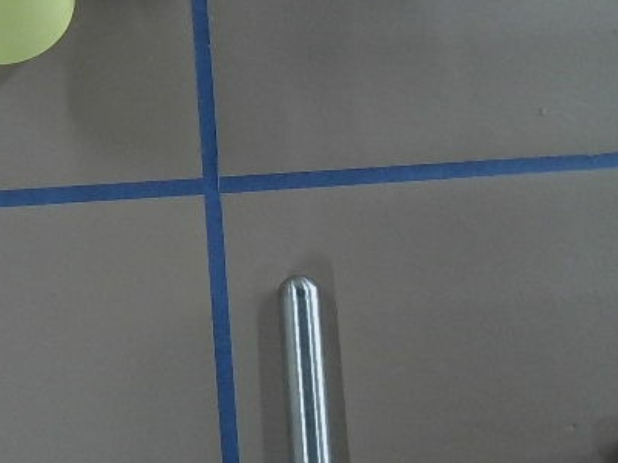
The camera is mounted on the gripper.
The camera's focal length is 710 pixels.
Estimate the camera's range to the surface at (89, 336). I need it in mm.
400 mm
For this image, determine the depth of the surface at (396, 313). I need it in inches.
16.9 in
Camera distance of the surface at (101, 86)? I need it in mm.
409 mm
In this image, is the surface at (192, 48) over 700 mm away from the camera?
no
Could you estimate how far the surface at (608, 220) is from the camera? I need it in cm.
45.1 cm
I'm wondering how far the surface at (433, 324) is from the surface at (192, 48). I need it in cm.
21.8 cm
